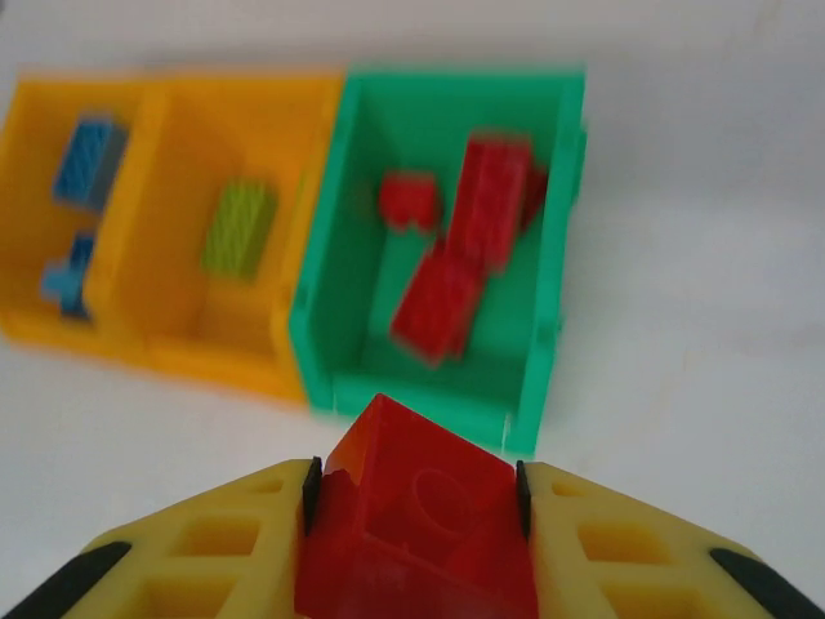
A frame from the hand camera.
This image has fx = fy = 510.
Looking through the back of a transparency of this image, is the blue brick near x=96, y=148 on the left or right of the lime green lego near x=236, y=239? Right.
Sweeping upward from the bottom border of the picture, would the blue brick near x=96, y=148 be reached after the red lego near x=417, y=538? Yes.
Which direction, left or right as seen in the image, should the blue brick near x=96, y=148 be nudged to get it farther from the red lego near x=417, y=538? Left.
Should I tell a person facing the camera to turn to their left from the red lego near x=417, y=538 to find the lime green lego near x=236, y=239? No.
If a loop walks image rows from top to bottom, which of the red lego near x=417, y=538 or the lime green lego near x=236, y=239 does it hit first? The lime green lego.
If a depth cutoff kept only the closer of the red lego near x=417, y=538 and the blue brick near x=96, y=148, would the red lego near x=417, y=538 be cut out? No.
